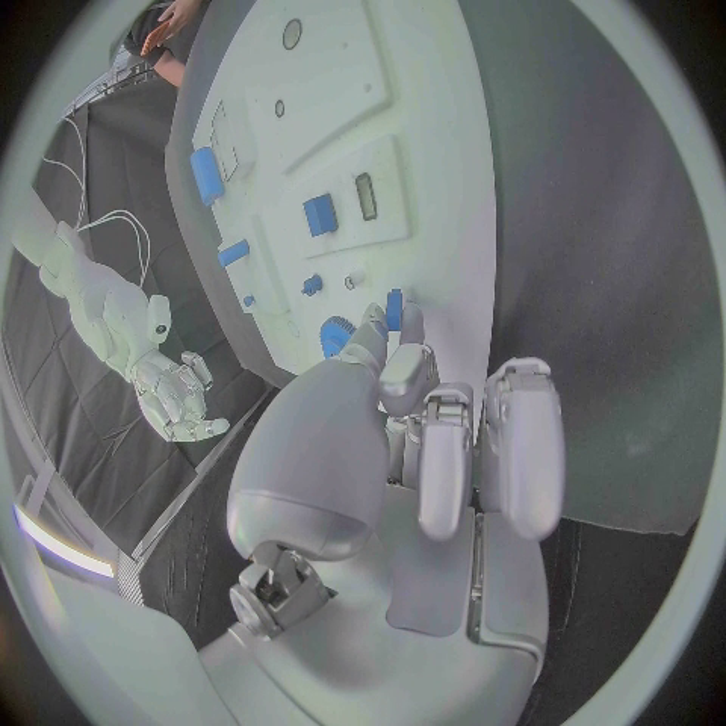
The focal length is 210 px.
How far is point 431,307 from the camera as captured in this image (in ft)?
0.459

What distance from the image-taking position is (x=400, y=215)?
11.1 centimetres

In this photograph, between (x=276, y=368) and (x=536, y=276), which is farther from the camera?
(x=276, y=368)

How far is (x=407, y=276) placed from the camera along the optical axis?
5.42 inches

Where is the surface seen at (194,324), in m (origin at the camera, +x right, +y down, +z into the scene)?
(-0.914, -0.175, 0.845)

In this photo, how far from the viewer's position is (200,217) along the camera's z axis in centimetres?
29.7

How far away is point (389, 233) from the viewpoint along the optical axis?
0.121 metres

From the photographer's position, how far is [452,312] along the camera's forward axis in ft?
0.433

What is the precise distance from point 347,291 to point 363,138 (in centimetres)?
10.3

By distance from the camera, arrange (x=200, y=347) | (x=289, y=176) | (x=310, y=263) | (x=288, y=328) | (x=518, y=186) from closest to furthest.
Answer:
(x=518, y=186) < (x=289, y=176) < (x=310, y=263) < (x=288, y=328) < (x=200, y=347)

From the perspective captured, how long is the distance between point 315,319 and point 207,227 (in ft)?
1.039

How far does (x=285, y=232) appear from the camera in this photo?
0.594 ft

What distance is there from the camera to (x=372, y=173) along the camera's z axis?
104 millimetres

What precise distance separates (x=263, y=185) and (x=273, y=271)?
0.082 m

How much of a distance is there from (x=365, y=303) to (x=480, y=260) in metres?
0.099

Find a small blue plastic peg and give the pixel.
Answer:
(394, 310)

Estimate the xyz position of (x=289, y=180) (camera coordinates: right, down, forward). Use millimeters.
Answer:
(-68, -131, 145)

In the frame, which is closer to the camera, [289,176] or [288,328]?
[289,176]
